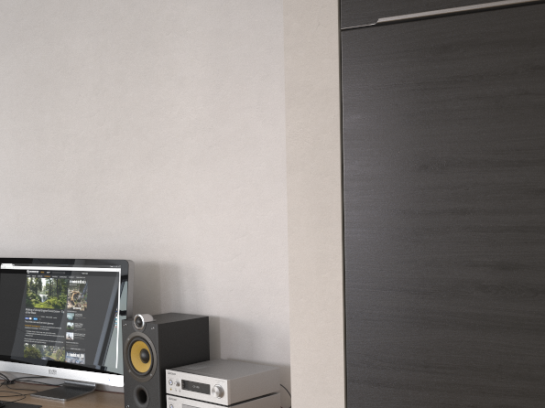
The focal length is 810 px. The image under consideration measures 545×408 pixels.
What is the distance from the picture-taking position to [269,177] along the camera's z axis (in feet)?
9.32

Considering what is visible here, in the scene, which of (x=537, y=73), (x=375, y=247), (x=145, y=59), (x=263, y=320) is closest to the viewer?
(x=537, y=73)

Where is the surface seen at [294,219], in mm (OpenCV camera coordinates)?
(57, 40, 2145)

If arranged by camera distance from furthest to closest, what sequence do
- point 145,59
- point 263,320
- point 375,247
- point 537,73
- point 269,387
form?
point 145,59 > point 263,320 > point 269,387 > point 375,247 > point 537,73

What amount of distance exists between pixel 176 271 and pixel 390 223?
118 centimetres

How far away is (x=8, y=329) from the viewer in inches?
126

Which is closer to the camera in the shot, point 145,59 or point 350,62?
point 350,62

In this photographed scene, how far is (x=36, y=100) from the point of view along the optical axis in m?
3.28

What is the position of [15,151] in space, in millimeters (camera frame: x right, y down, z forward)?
(-1071, -220, 3338)

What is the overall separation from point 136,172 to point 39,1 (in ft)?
2.74

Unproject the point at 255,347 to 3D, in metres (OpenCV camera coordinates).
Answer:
(-0.06, 0.51, 2.87)

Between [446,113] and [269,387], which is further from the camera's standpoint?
[269,387]

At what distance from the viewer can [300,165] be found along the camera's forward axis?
2.14 meters

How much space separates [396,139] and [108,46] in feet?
4.94

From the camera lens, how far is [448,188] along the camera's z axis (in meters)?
1.98

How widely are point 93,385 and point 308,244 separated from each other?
142cm

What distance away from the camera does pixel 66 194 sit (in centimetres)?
322

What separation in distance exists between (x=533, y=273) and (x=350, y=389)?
539 mm

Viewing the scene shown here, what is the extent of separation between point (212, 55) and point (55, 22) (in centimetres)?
74

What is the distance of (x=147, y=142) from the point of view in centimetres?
306

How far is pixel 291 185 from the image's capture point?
7.05 ft

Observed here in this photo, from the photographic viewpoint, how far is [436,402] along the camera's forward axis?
1990 mm
